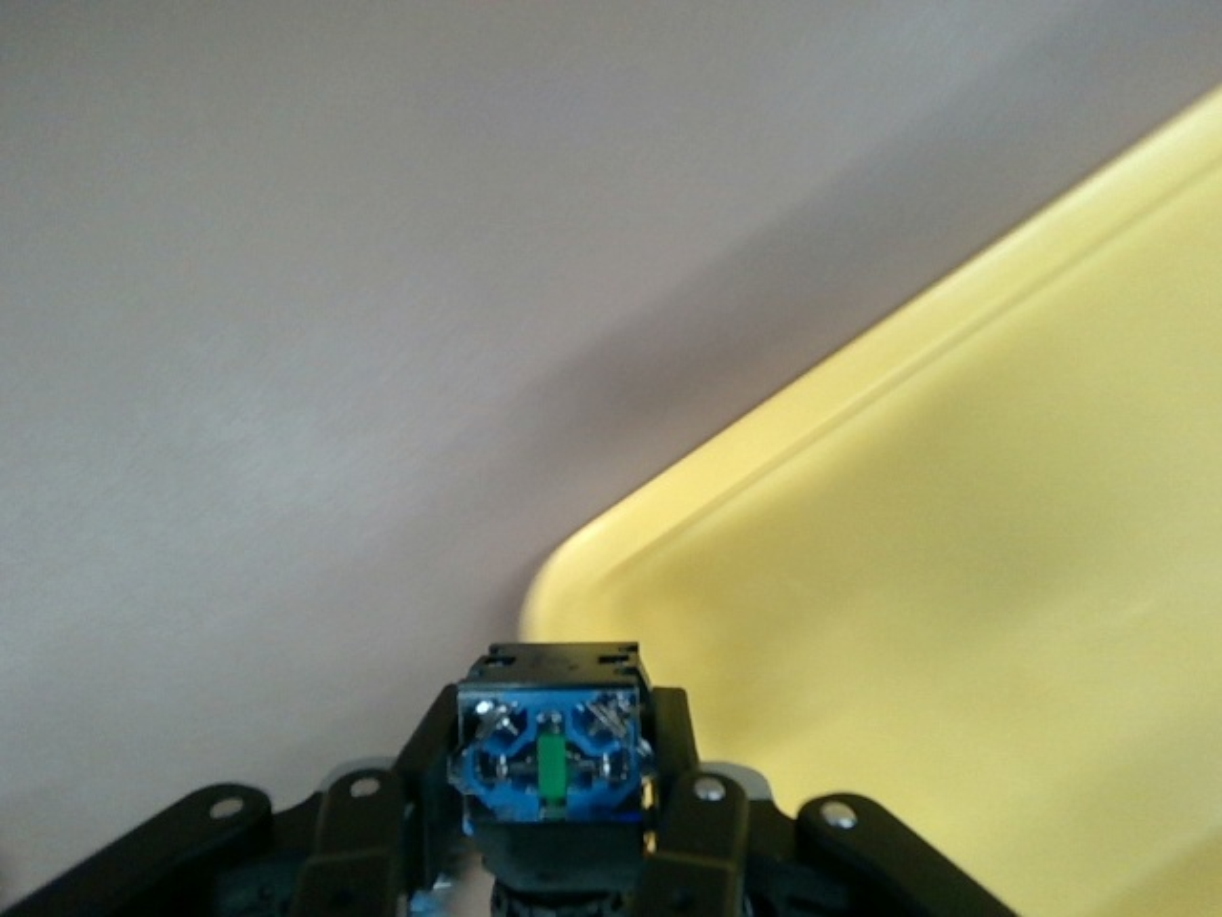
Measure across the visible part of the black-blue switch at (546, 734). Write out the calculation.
Real size ≈ 3.2 cm
Endpoints: (460, 739), (639, 729)
Apparent size = √((639 - 460)² + (739 - 729)²) = 179 px
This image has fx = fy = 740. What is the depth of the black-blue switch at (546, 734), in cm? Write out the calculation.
Depth = focal length · real size / apparent size = 740 · 3.2 / 179 = 13.2 cm
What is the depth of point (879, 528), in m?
0.23
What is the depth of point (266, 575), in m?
0.23
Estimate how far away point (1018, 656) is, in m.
0.24
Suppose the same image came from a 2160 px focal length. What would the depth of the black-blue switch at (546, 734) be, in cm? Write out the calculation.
Depth = focal length · real size / apparent size = 2160 · 3.2 / 179 = 38.6 cm
